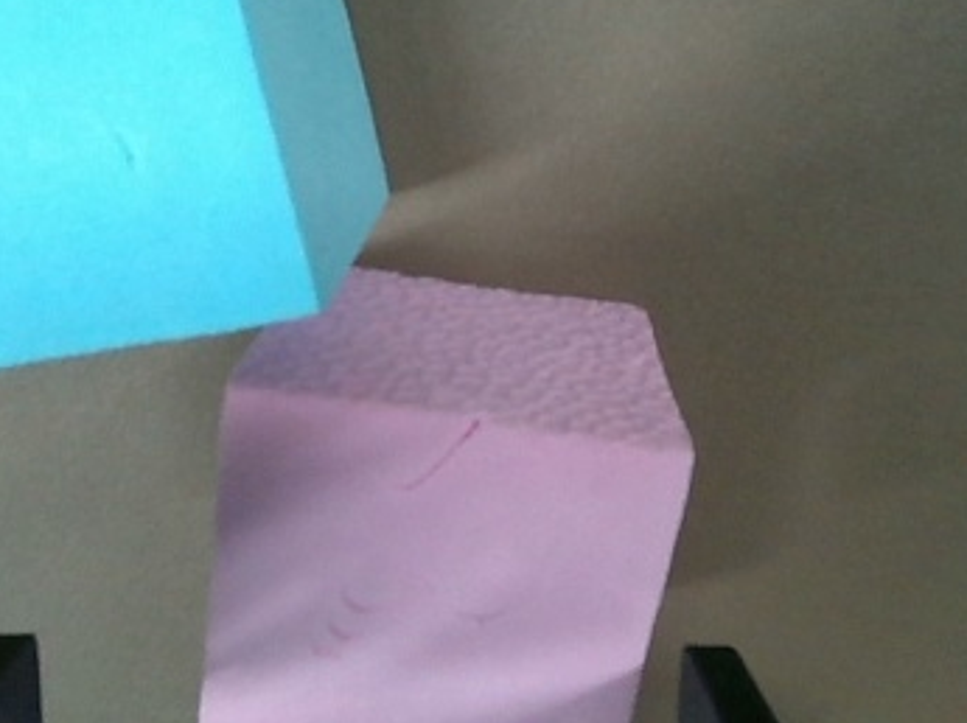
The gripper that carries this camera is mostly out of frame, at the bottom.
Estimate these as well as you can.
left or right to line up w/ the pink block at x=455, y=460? Pretty sure it's right.
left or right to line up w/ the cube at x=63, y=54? Pretty sure it's left.
